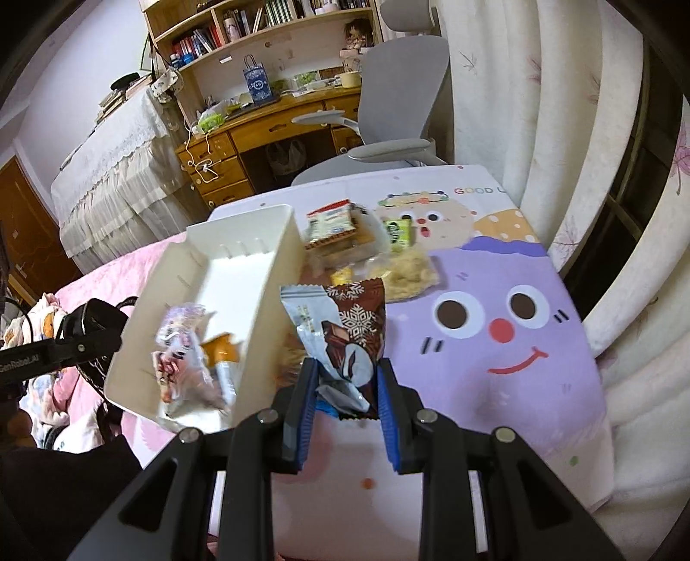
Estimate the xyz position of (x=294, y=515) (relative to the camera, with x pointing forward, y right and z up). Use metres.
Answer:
(0.202, -0.055, -0.228)

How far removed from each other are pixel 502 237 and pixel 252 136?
4.085ft

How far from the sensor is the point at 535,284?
30.2 cm

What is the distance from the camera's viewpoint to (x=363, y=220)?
0.37m

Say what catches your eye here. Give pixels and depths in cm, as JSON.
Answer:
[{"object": "bin", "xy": [242, 276], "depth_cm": 41.6}, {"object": "brown-and-silver snowflake snack packet", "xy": [345, 332], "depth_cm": 11.7}]

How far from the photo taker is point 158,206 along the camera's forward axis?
120.3 centimetres

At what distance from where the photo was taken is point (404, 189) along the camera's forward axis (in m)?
0.48

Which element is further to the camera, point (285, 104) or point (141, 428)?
point (285, 104)

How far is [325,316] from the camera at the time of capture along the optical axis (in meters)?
0.12

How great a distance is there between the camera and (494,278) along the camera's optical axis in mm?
322

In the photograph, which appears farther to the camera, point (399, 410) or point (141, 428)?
point (141, 428)

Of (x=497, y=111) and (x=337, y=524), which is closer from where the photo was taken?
(x=337, y=524)

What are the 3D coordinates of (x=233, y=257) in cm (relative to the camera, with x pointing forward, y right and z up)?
(44.9, -20.8, 7.3)

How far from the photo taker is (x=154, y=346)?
0.34 meters

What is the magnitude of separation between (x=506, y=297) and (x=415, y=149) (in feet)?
1.56

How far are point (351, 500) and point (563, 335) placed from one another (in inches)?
12.45

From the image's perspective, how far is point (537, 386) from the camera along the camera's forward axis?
0.23 m

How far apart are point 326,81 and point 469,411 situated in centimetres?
169.4
